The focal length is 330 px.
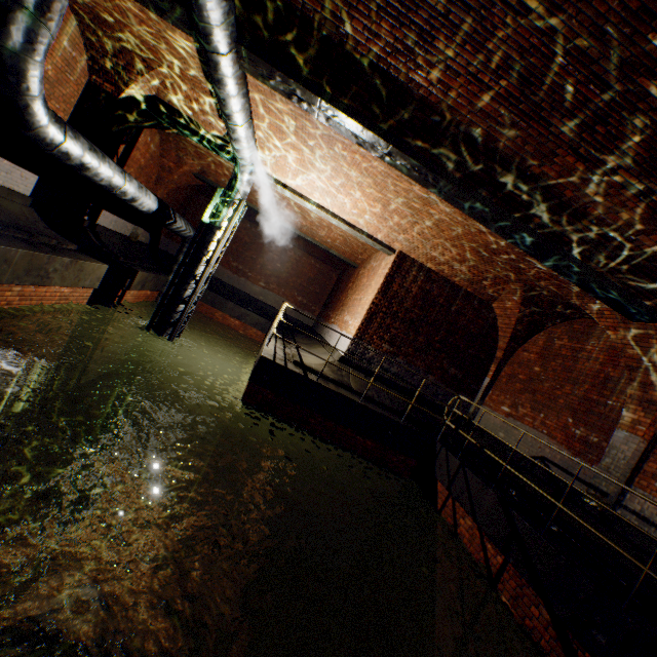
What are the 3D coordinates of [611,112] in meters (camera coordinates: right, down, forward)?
(3.00, -2.29, 3.49)

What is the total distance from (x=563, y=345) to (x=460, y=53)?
8.34m

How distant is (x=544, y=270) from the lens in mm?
7203

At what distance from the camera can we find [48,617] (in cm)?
544

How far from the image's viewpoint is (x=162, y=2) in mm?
4617

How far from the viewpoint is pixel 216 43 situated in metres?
4.53

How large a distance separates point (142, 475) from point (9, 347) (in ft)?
15.6

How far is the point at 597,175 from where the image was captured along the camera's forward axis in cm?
425

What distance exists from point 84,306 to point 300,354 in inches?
232

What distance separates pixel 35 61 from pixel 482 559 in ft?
32.8

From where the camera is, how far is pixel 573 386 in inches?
329

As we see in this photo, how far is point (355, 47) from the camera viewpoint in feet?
13.6

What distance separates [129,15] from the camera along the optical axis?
6082 millimetres

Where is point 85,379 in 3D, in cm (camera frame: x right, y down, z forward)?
(-822, 172, 1112)

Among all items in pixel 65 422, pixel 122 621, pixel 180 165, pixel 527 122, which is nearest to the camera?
pixel 527 122

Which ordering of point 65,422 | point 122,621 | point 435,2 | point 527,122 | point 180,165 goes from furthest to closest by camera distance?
point 180,165
point 65,422
point 122,621
point 527,122
point 435,2

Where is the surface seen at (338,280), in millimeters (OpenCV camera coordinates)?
(571, -2797, 19250)

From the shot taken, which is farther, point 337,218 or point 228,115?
point 337,218

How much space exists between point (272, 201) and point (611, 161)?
11406 millimetres

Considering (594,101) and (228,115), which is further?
(228,115)

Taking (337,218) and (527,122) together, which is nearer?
(527,122)

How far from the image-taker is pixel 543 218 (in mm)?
5293

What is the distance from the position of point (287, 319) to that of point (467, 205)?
14.9m
